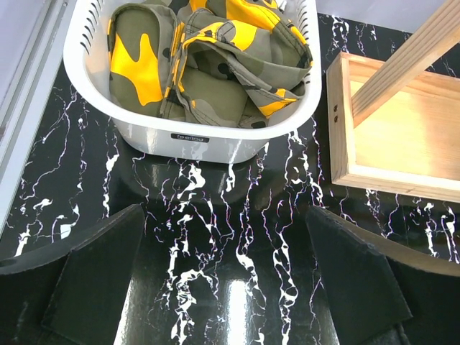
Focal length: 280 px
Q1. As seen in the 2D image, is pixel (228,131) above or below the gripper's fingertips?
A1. above

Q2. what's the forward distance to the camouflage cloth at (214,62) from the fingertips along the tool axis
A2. 9.4 inches

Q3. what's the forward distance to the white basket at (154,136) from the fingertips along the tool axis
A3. 6.7 inches

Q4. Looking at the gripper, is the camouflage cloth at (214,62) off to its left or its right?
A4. left

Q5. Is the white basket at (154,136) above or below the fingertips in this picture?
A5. above

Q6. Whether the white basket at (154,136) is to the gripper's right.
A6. no

